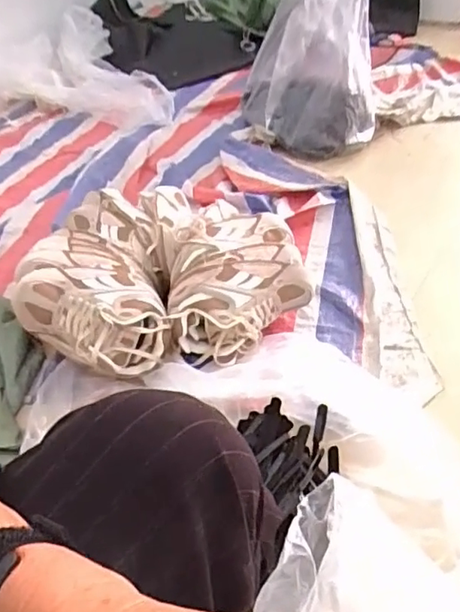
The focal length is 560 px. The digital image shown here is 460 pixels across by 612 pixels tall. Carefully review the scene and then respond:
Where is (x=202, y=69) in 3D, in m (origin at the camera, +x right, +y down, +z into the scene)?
(-0.098, -0.870, 2.231)

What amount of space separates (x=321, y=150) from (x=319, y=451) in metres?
0.93

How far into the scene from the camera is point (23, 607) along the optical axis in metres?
0.18

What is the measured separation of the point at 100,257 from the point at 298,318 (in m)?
0.36

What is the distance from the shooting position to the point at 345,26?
1403 millimetres

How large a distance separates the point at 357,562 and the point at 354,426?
9.72 inches

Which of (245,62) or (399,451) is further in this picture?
(245,62)

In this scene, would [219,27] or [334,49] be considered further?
[219,27]

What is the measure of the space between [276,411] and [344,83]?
96.1 cm

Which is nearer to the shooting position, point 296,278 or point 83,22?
point 296,278

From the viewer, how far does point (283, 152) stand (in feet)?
5.06

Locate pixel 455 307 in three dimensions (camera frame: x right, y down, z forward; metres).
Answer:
(0.411, 0.005, 1.016)

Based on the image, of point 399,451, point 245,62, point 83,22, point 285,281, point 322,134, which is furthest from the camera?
point 83,22

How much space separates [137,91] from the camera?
1883mm

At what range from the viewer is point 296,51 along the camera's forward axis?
1462mm

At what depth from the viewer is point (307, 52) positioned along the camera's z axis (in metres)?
1.48

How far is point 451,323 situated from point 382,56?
124.2 centimetres

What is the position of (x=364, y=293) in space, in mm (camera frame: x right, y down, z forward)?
(253, -20, 1052)

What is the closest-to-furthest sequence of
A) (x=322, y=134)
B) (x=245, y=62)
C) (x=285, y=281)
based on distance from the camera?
1. (x=285, y=281)
2. (x=322, y=134)
3. (x=245, y=62)

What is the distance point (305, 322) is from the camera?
101.5 cm

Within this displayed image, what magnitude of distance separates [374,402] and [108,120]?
57.74 inches

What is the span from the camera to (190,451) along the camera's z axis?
0.29 m

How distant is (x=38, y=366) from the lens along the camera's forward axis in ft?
3.34
